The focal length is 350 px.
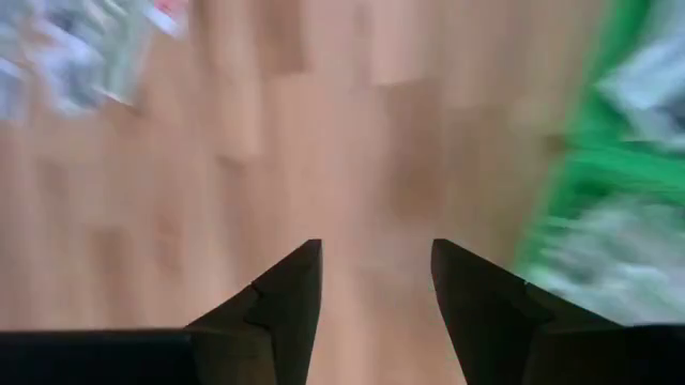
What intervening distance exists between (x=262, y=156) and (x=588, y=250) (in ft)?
0.66

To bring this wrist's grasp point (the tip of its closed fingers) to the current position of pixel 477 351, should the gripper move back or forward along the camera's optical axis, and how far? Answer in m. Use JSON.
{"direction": "back", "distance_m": 0.032}

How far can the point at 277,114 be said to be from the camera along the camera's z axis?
0.787 ft

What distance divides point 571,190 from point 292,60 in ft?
0.61

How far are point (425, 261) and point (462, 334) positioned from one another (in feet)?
0.45

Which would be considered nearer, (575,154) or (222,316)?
(222,316)

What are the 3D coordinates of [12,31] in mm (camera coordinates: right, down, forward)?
(-293, -139, 300)

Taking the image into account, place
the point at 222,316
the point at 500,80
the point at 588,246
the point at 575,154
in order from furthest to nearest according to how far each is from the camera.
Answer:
1. the point at 500,80
2. the point at 588,246
3. the point at 575,154
4. the point at 222,316

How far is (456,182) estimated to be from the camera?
212mm

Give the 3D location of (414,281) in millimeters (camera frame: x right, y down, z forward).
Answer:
(43, 58, 222)

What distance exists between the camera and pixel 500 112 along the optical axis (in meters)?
0.20

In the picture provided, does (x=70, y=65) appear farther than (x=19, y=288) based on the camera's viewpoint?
No

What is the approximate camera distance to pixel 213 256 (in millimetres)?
261

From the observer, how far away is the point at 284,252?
24.6cm

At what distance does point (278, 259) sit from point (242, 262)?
0.098 feet

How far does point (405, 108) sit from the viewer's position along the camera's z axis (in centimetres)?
21.7

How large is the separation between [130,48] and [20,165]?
6.22 inches

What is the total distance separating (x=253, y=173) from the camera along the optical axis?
248 mm

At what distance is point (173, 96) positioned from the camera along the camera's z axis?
0.858ft

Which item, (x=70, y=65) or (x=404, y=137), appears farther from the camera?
(x=70, y=65)

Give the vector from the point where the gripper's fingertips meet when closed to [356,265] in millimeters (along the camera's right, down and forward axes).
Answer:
(-4, 31, 123)

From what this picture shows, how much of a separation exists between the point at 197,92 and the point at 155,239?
0.397ft

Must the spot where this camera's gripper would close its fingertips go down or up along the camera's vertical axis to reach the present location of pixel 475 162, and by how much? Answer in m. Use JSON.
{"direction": "up", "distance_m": 0.036}

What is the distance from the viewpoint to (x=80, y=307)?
0.30 m

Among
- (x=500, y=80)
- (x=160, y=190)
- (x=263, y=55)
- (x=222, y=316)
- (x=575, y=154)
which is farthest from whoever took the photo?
(x=160, y=190)

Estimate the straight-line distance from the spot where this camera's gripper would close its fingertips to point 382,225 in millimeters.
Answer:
117

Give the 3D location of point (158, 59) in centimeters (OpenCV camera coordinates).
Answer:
(-14.5, -10.1, 26.3)
